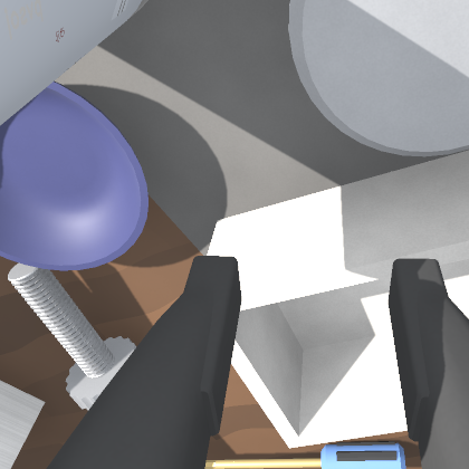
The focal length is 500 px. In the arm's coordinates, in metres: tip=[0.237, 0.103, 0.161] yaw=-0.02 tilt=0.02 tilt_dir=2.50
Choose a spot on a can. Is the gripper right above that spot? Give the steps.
Can: at (439, 31)
Where the gripper would land: (320, 83)
Gap right in the image ≈ 0.032 m
Gap up in the image ≈ 0.030 m
Image right, in the arm's axes = (cos(yaw), sin(yaw)) = (cos(-0.02), sin(-0.02)) = (1.000, -0.020)
Image up, in the arm's axes = (-sin(yaw), cos(yaw)) = (0.020, 1.000)
Move = gap right × image right + gap up × image up = 0.032 × (1.000, -0.020) + 0.030 × (0.020, 1.000) = (0.033, 0.029) m
Goal = tip + move = (0.237, 0.103) + (0.033, 0.029) = (0.270, 0.132) m
Length of the move = √(0.033² + 0.029²) = 0.044 m
Lined up (within 0.02 m)? 0.044 ≥ 0.02, so no
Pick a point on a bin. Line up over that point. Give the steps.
Bin: at (357, 238)
Where the gripper would land: (320, 83)
Gap right in the image ≈ 0.015 m
Gap up in the image ≈ -0.043 m
Image right, in the arm's axes = (cos(yaw), sin(yaw)) = (cos(-0.02), sin(-0.02)) = (1.000, -0.020)
Image up, in the arm's axes = (-sin(yaw), cos(yaw)) = (0.020, 1.000)
Move = gap right × image right + gap up × image up = 0.015 × (1.000, -0.020) + (-0.043) × (0.020, 1.000) = (0.014, -0.043) m
Goal = tip + move = (0.237, 0.103) + (0.014, -0.043) = (0.251, 0.060) m
Length of the move = √(0.014² + (-0.043)²) = 0.045 m
Lined up to begin with (within 0.02 m)? 0.045 ≥ 0.02, so no
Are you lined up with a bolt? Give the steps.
Bolt: at (72, 334)
Where the gripper would land: (320, 83)
Gap right in the image ≈ -0.116 m
Gap up in the image ≈ -0.115 m
Image right, in the arm's axes = (cos(yaw), sin(yaw)) = (cos(-0.02), sin(-0.02)) = (1.000, -0.020)
Image up, in the arm's axes = (-sin(yaw), cos(yaw)) = (0.020, 1.000)
Move = gap right × image right + gap up × image up = -0.116 × (1.000, -0.020) + (-0.115) × (0.020, 1.000) = (-0.118, -0.113) m
Goal = tip + move = (0.237, 0.103) + (-0.118, -0.113) = (0.119, -0.010) m
Length of the move = √((-0.118)² + (-0.113)²) = 0.163 m
Lined up (within 0.02 m)? 0.163 ≥ 0.02, so no
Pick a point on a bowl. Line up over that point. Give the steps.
Bowl: at (49, 187)
Where the gripper would land: (320, 83)
Gap right in the image ≈ -0.115 m
Gap up in the image ≈ -0.045 m
Image right, in the arm's axes = (cos(yaw), sin(yaw)) = (cos(-0.02), sin(-0.02)) = (1.000, -0.020)
Image up, in the arm's axes = (-sin(yaw), cos(yaw)) = (0.020, 1.000)
Move = gap right × image right + gap up × image up = -0.115 × (1.000, -0.020) + (-0.045) × (0.020, 1.000) = (-0.116, -0.043) m
Goal = tip + move = (0.237, 0.103) + (-0.116, -0.043) = (0.121, 0.060) m
Length of the move = √((-0.116)² + (-0.043)²) = 0.124 m
Lined up to begin with (within 0.02 m)? 0.124 ≥ 0.02, so no
